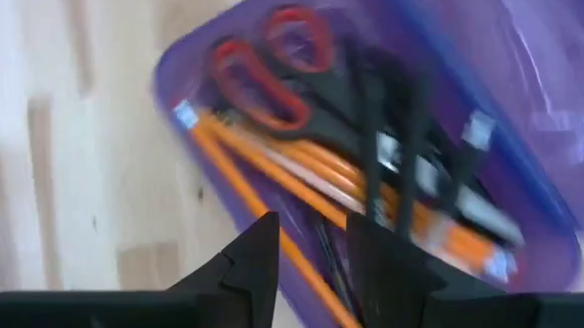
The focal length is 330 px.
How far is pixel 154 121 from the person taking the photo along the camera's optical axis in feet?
0.653

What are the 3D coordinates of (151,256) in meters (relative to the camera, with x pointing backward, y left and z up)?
(-0.192, 0.085, -0.056)

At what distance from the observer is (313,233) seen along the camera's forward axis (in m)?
0.192

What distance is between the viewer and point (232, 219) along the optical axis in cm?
19.6

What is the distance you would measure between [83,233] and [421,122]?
208 mm

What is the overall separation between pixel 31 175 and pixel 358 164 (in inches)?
7.68

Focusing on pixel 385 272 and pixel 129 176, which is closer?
pixel 385 272

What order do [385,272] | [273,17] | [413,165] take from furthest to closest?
[273,17] → [413,165] → [385,272]

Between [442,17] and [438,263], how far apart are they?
19.5cm

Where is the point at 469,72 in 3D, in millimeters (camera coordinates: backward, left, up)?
(-210, -112, 58)

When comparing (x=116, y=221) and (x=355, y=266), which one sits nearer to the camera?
(x=355, y=266)

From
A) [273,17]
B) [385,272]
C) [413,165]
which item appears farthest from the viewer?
[273,17]

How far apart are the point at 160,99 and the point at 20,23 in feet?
0.335

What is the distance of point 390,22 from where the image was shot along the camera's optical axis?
0.208 meters

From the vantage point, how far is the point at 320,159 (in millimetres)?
178

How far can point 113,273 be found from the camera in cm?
19.0

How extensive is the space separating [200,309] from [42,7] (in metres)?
0.251

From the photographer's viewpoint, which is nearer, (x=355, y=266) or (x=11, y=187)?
(x=355, y=266)

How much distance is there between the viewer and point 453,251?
0.597ft

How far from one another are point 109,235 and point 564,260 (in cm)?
27.6

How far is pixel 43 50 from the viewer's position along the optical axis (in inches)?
7.84

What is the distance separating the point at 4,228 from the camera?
0.189 metres

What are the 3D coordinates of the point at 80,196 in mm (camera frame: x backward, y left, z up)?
(-193, 128, -20)
